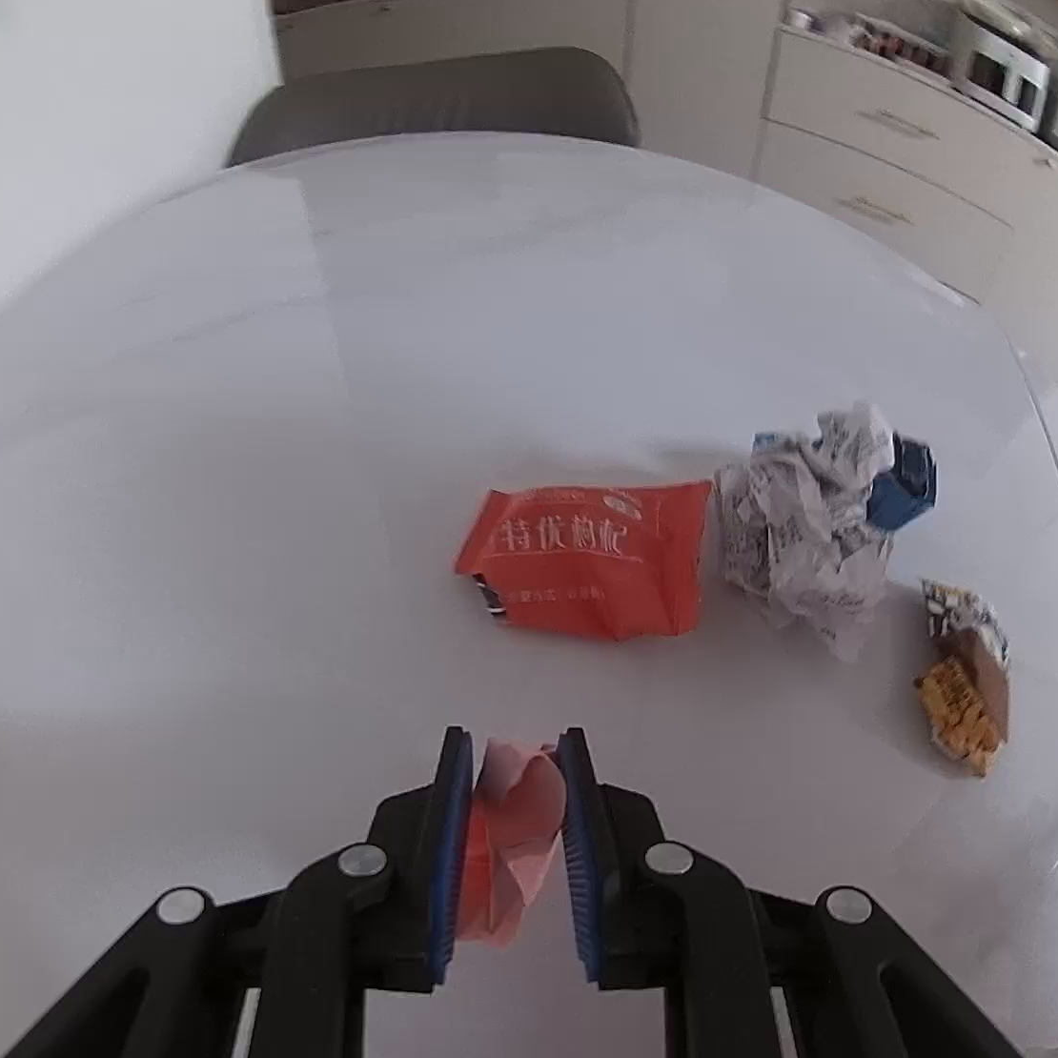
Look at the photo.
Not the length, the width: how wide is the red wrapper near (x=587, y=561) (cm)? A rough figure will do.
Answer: 4 cm
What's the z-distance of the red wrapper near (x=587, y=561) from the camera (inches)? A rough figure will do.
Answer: 6 in
